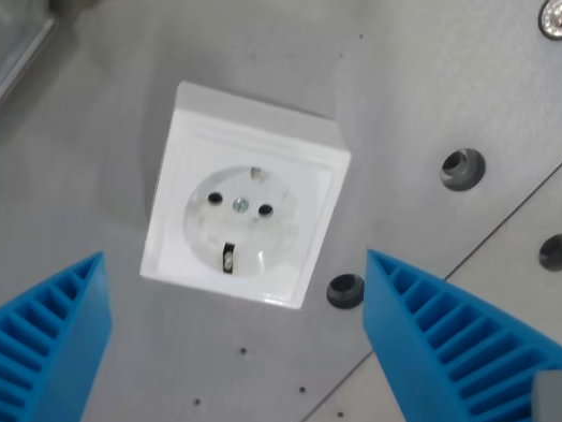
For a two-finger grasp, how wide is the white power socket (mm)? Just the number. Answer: 60
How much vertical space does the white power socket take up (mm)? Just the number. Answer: 51
